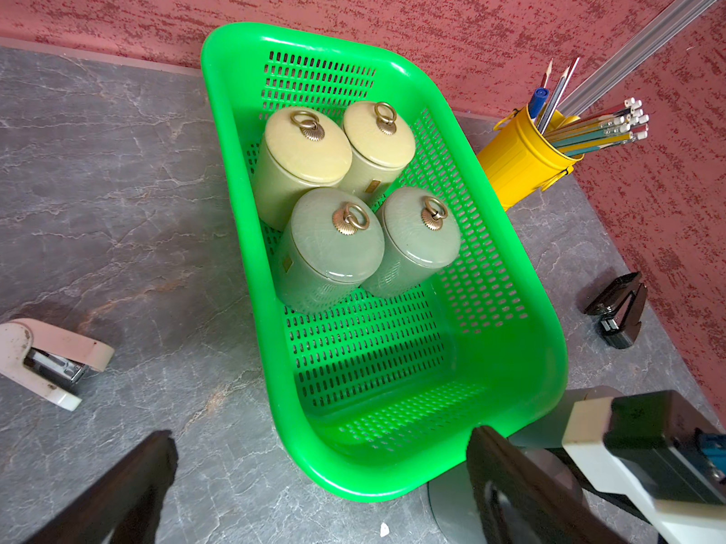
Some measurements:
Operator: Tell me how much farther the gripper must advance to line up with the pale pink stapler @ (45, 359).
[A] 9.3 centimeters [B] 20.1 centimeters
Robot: [A] 9.3 centimeters
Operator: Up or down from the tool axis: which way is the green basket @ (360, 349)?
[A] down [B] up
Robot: [A] down
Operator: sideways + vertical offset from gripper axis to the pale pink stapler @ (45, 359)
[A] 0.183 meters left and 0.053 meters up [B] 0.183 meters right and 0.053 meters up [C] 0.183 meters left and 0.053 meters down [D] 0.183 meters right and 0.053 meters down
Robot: [C] 0.183 meters left and 0.053 meters down
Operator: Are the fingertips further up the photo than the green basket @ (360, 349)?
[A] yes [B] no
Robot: [B] no
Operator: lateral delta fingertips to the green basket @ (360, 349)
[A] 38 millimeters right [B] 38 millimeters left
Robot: [A] 38 millimeters right
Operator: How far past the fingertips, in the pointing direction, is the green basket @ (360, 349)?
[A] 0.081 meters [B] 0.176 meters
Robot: [B] 0.176 meters
